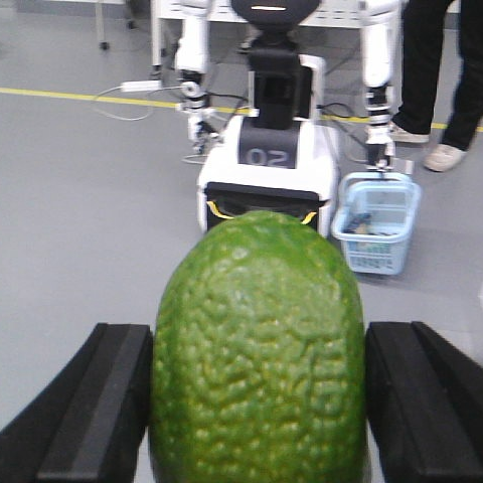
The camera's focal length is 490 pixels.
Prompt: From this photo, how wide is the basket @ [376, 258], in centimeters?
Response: 25.8

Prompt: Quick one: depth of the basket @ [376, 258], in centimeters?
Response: 159.8

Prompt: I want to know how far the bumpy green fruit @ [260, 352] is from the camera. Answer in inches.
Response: 3.9

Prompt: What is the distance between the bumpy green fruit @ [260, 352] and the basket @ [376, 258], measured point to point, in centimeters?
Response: 154.9

